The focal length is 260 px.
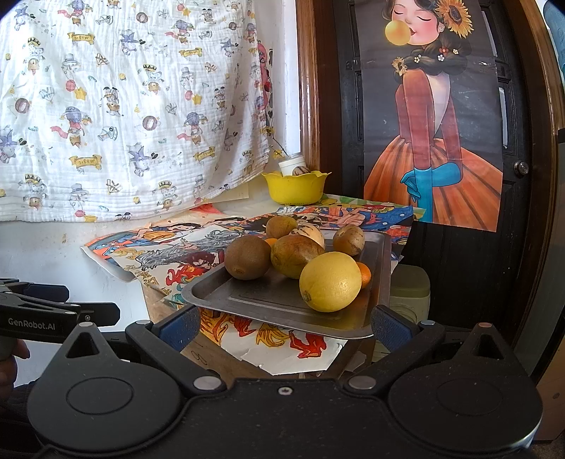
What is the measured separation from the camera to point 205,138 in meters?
0.61

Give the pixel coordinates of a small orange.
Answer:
[364,274]

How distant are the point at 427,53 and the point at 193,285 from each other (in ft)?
3.81

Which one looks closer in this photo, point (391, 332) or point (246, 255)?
point (391, 332)

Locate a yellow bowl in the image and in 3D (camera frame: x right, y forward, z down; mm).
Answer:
[296, 187], at (32, 762, -161)

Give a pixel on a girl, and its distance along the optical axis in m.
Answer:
(434, 141), 0.861 m

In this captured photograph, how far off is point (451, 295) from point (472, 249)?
22.7cm

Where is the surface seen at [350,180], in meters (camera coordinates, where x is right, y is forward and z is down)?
(0.280, 1.098, -0.271)

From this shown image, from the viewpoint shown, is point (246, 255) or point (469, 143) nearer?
point (246, 255)

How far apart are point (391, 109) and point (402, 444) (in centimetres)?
112.8

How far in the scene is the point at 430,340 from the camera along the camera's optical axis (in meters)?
0.07

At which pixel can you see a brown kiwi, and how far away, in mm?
[248,262], 299 mm

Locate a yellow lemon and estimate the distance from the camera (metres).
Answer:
(330, 281), 0.221 metres

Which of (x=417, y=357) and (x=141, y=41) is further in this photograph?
(x=141, y=41)

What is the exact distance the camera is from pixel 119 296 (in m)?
0.52

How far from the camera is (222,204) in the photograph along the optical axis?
2.475 feet

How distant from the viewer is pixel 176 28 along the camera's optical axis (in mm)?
465

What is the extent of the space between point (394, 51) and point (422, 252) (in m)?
0.87

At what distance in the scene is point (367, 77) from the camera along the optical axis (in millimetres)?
918

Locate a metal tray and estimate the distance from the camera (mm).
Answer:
[268, 300], 268 mm

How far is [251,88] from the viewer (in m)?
0.74

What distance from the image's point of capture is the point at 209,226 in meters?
0.54

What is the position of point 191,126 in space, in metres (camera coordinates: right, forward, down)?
(-0.229, 0.574, -0.284)
